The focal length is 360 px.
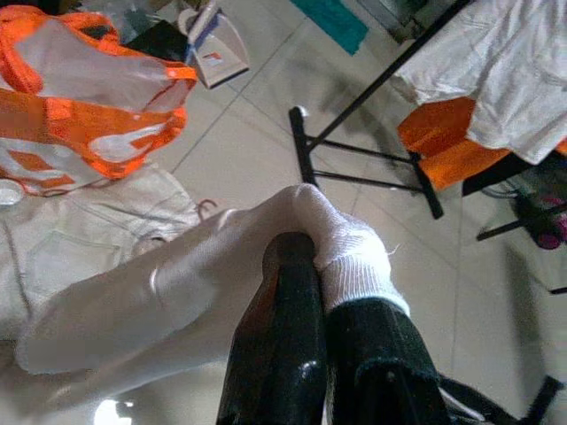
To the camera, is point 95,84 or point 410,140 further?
point 410,140

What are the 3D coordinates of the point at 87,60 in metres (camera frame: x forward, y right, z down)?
(0.652, -0.357, -0.277)

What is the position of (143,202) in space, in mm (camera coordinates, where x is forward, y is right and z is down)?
(835, -327, -26)

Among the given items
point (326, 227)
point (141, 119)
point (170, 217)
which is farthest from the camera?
point (170, 217)

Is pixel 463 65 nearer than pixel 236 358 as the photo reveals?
No

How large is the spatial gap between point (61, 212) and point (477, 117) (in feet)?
3.609

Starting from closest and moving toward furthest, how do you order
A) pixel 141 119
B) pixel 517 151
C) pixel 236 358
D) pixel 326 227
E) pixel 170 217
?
pixel 236 358 → pixel 326 227 → pixel 141 119 → pixel 170 217 → pixel 517 151

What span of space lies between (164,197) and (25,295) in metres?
0.339

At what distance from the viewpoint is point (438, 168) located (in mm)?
1302

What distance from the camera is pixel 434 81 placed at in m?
1.048

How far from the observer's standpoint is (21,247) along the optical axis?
0.686 meters

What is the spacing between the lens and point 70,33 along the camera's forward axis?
61.2 centimetres

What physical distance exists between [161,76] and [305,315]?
0.737 metres

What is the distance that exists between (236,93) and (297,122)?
230mm

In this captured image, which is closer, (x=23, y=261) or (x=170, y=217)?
(x=23, y=261)

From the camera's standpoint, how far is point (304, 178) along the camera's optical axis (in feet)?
3.908

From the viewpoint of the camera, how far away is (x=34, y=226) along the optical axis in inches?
28.03

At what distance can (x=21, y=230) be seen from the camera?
2.290ft

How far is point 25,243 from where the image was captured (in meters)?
0.691

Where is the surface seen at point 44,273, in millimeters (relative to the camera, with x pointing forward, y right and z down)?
(689, -458, 114)

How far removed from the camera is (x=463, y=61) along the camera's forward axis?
39.52 inches

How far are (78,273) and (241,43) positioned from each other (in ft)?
3.037

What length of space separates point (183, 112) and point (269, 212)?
2.075 feet
